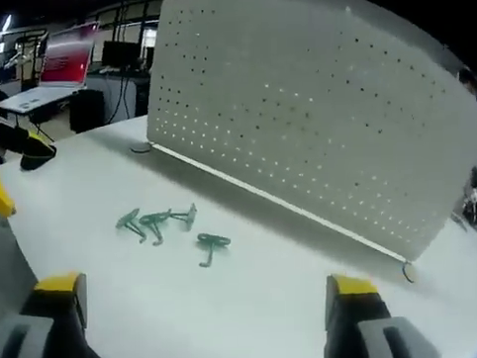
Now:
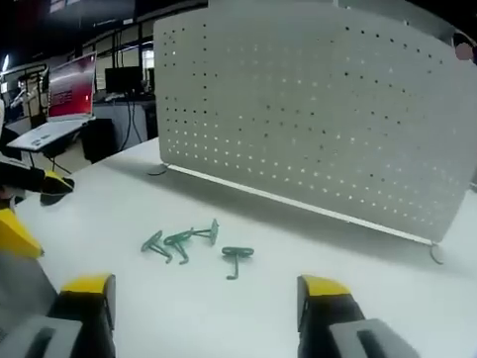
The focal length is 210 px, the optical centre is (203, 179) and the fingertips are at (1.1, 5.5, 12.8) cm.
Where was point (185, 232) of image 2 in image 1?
[162, 213]
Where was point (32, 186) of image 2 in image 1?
[14, 147]
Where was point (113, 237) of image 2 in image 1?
[89, 211]
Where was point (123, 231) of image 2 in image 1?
[99, 206]
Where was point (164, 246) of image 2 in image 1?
[140, 225]
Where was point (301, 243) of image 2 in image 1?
[276, 240]
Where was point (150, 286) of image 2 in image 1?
[122, 265]
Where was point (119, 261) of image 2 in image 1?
[92, 236]
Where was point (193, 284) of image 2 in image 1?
[165, 268]
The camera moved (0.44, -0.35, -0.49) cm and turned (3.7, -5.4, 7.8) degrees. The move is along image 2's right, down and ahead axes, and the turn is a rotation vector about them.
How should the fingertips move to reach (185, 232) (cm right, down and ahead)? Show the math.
In image 1: (162, 213)
Lens distortion: small
With the camera's turn undone = (162, 213) rotated by (-3.7, 5.4, -7.8) degrees = (188, 230)
Disparity in x = 188 - 185 = 3 px, too small to triangulate
Depth ~ 29.7 cm
Right of the camera ~ -2.6 cm
Down from the camera ~ 7.7 cm
From the fingertips = (right, down, depth) - fingertips = (-2.6, 7.7, 29.7) - (1.1, 5.5, 12.8) = (-3.7, 2.2, 16.9) cm
Would closing now pinch that exact spot? no
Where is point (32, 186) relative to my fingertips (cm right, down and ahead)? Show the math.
In image 1: (14, 147)
Lens distortion: too large to triangulate
Depth ~ 20.3 cm
Right of the camera ~ -22.1 cm
Down from the camera ~ 0.9 cm
From the fingertips = (right, down, depth) - fingertips = (-22.1, 0.9, 20.3) - (1.1, 5.5, 12.8) = (-23.2, -4.6, 7.5) cm
Would closing now pinch that exact spot? no
